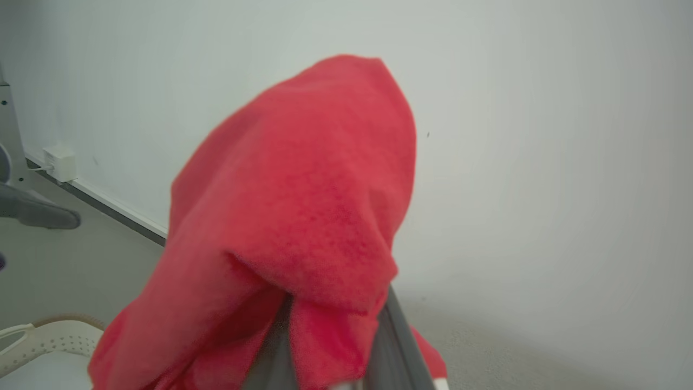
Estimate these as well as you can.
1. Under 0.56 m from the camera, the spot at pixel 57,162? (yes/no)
No.
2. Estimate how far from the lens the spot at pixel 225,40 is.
It's about 0.524 m away.
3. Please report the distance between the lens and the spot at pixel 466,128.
About 0.453 m from the camera.
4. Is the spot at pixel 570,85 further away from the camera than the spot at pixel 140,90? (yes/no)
No.
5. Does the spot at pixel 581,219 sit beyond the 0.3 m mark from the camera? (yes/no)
Yes.
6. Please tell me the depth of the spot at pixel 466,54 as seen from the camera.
Around 0.413 m.
